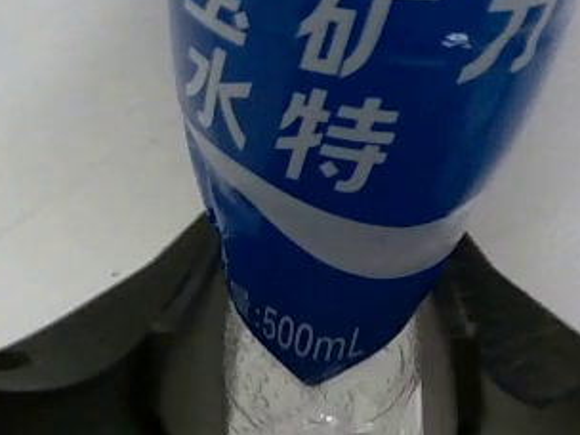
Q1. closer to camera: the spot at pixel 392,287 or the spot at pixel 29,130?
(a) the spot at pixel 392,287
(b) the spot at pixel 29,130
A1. a

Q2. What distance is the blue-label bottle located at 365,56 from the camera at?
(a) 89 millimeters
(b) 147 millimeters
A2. a

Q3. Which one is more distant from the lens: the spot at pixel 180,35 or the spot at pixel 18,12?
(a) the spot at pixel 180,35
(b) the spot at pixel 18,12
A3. b

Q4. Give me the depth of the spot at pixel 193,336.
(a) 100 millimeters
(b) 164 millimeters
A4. a

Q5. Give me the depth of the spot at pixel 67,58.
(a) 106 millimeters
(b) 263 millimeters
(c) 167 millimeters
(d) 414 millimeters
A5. c

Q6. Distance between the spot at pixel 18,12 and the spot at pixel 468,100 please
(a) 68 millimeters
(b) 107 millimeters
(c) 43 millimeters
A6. b

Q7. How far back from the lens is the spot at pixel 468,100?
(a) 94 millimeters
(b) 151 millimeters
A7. a

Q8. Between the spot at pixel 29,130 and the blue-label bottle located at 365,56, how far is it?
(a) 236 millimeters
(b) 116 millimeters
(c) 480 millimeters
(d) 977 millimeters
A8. b

